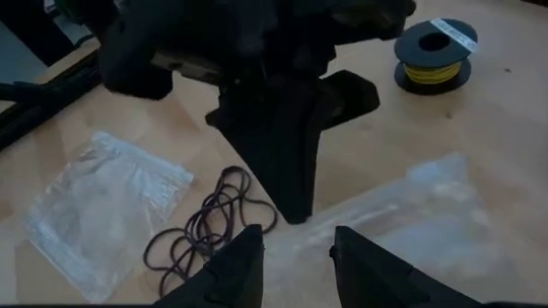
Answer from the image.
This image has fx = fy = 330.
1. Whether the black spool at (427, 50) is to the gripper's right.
yes
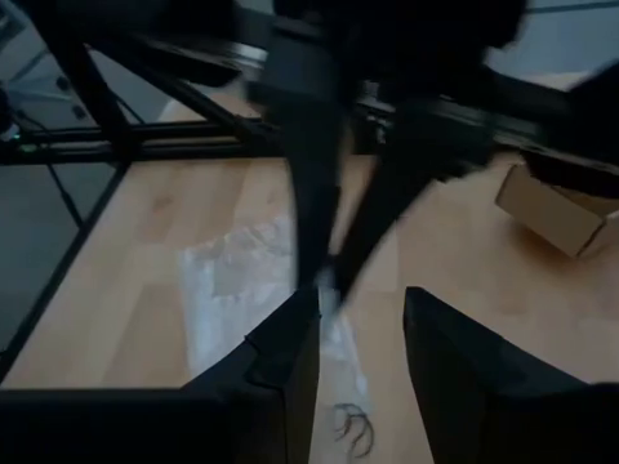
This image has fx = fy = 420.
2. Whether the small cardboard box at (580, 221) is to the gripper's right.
yes
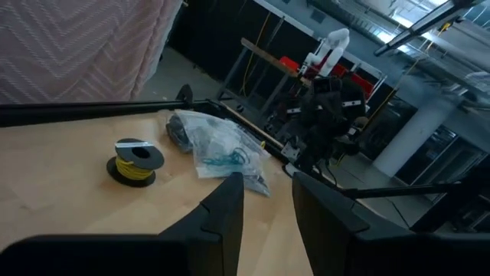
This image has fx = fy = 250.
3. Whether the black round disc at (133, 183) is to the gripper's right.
no
